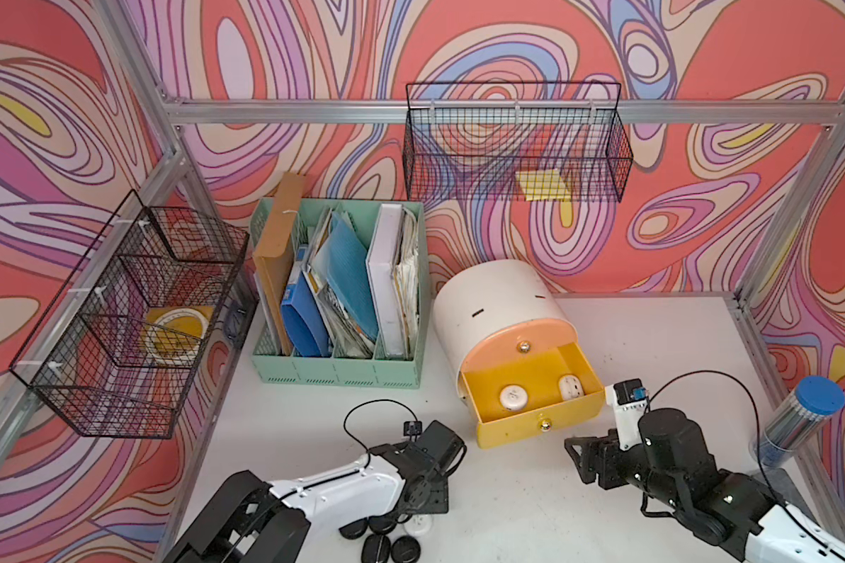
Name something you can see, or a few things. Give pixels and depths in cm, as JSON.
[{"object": "white three-drawer cabinet", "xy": [472, 301], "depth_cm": 92.6}, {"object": "blue-capped clear tube", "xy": [812, 400], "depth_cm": 81.1}, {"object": "green file organizer", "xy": [410, 372], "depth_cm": 101.7}]
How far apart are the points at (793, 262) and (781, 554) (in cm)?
78.2
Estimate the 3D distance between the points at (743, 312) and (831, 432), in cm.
36.5
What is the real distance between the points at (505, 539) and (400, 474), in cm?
33.1
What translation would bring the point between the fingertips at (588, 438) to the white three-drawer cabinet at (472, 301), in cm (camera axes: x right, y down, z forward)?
-18.1, -22.4, 11.7
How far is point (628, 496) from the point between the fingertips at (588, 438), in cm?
12.3
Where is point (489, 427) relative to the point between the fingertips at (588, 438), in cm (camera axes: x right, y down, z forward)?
-15.6, -1.7, 0.2
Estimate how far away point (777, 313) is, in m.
1.147
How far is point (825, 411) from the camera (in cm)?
80.7
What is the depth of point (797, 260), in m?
1.078
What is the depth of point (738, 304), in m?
1.249
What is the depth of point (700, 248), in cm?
117.2
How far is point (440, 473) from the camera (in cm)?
74.8
